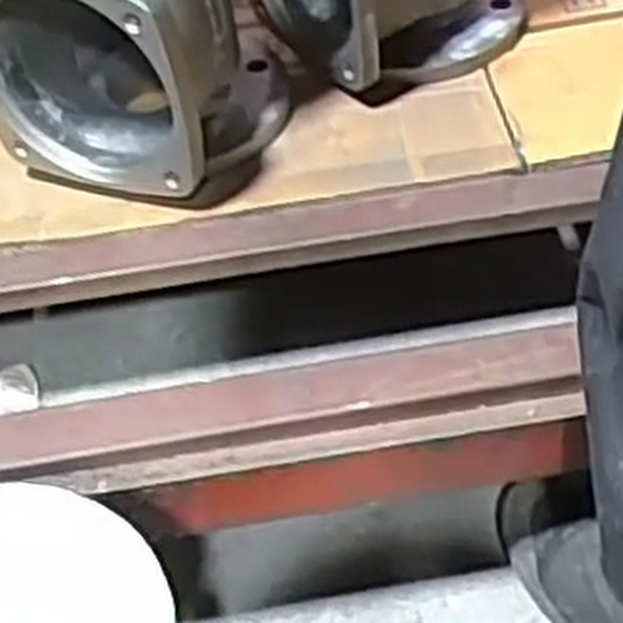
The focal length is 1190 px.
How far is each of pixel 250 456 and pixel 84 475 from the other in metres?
0.089

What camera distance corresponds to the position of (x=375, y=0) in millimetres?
787

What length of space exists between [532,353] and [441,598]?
15.4 centimetres

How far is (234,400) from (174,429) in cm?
3.6

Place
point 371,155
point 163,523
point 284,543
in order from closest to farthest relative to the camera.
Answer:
1. point 163,523
2. point 284,543
3. point 371,155

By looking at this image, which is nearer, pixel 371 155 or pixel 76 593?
pixel 76 593

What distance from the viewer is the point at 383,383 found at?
2.175 ft

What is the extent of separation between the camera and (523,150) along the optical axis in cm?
78.9

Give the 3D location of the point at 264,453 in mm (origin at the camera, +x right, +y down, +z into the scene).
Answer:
(-25, 77, 655)

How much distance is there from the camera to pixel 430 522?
72.9 cm

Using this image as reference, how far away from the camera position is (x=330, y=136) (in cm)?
81.7

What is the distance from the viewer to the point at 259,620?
0.698 metres

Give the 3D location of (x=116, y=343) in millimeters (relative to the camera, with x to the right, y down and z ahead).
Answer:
(-139, 23, 870)

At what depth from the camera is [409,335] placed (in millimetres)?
845

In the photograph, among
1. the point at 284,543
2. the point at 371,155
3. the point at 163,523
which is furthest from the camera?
the point at 371,155

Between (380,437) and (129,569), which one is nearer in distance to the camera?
(129,569)

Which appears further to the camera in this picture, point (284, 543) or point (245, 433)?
point (284, 543)

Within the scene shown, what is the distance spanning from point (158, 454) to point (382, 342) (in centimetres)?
23.4

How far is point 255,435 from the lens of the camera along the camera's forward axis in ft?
2.141

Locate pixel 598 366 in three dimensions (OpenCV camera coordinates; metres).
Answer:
(0.128, 0.025, 0.526)

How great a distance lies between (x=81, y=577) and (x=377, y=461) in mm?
193

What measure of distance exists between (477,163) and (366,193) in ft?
0.258

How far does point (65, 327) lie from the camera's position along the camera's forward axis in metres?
0.872
